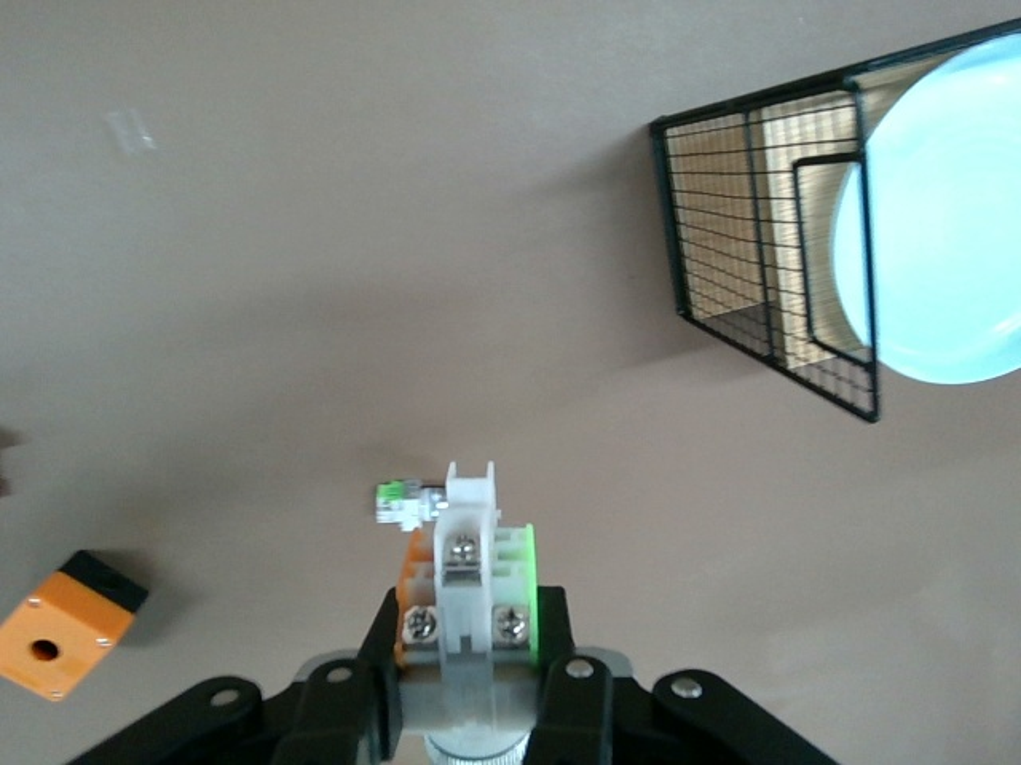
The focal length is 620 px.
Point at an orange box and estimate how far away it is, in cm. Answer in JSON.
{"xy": [61, 622], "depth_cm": 47.2}
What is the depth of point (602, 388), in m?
0.534
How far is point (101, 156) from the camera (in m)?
0.431
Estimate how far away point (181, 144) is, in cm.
43.4
